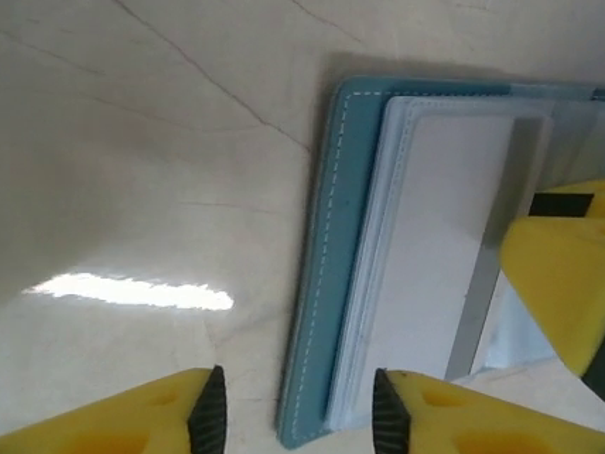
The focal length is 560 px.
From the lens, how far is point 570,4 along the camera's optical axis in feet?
0.507

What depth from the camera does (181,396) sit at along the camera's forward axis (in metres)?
0.080

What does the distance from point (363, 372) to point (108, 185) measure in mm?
87

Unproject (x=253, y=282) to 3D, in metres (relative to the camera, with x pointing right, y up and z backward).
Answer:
(-0.012, -0.013, -0.133)

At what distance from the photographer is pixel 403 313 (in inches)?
6.02

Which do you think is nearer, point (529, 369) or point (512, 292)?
point (512, 292)

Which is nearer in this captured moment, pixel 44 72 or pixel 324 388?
pixel 44 72

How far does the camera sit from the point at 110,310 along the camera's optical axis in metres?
0.116

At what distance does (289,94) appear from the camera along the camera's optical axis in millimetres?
117

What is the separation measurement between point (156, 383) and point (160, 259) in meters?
0.039

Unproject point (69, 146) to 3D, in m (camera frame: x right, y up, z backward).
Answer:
(-0.041, 0.014, -0.097)

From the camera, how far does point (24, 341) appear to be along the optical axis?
108mm

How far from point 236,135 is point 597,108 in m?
0.116

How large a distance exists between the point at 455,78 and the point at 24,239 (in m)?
0.106

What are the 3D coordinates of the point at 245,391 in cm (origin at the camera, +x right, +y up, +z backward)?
(-1.5, -4.2, -14.7)

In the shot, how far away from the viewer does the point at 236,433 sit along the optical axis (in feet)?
0.508

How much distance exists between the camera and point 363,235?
0.445ft

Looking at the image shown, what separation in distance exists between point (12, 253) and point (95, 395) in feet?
0.130

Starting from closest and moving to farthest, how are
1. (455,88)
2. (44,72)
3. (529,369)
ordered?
(44,72) → (455,88) → (529,369)

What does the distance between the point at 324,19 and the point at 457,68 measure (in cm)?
4.4

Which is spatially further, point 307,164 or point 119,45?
point 307,164

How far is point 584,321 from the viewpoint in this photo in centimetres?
13.2

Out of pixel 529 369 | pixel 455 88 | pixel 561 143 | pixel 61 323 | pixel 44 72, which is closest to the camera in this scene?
pixel 44 72
